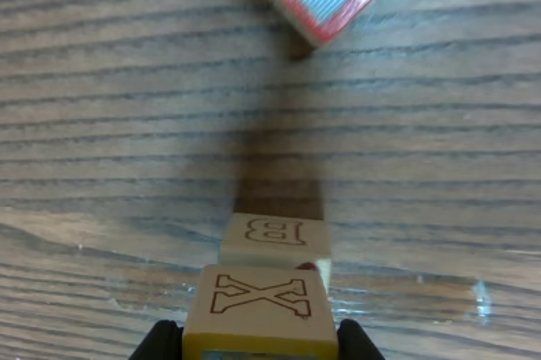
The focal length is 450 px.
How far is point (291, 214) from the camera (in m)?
0.146
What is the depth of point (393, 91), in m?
0.132
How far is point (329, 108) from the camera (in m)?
0.135
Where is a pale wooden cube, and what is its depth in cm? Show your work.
Location: (260, 340)
Opposite edges: (183, 350), (337, 353)
Span in the image = √((337 − 183)² + (353 − 350)²) = 154 px
True span ≈ 2.8 cm
Distance from the camera = focal length × true span / span in the image = 450 × 2.8 / 154 = 8.2 cm
